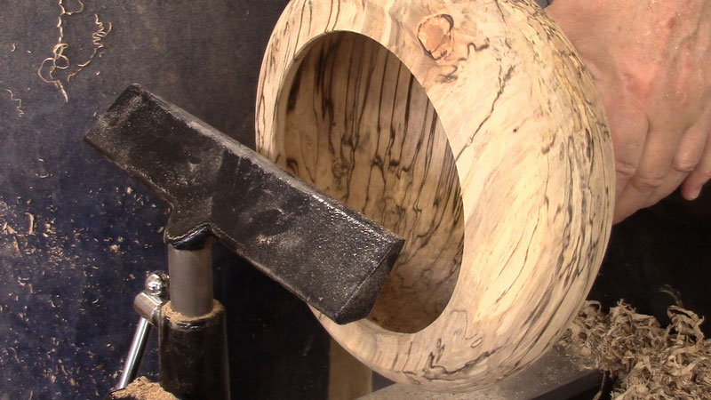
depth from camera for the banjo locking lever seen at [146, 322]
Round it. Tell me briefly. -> 0.57 meters from the camera.
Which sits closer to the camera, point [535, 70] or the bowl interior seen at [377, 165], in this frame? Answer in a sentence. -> Point [535, 70] is nearer.
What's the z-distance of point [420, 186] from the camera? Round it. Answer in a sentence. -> It's about 0.56 meters away.
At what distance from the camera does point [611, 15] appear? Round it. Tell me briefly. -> Looks like 0.49 meters.
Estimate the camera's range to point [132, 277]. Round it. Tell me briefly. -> 0.64 meters or so.
